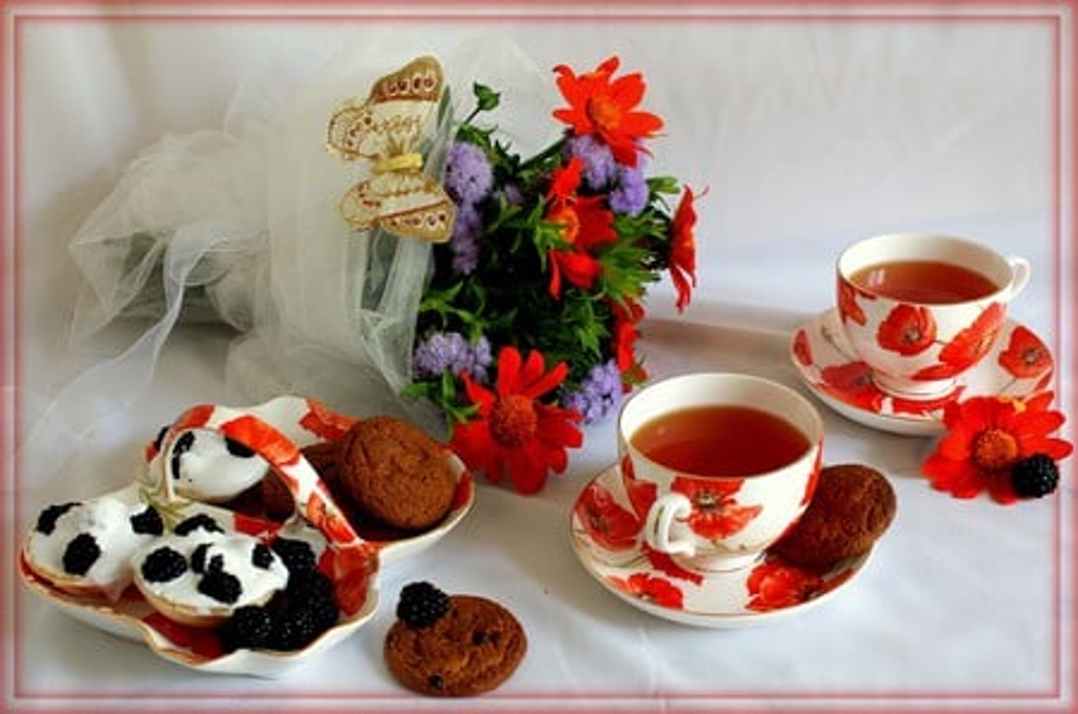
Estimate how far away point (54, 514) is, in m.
0.82
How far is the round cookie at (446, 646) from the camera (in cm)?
79.0
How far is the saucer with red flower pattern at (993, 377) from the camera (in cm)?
100.8
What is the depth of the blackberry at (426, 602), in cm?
79.8
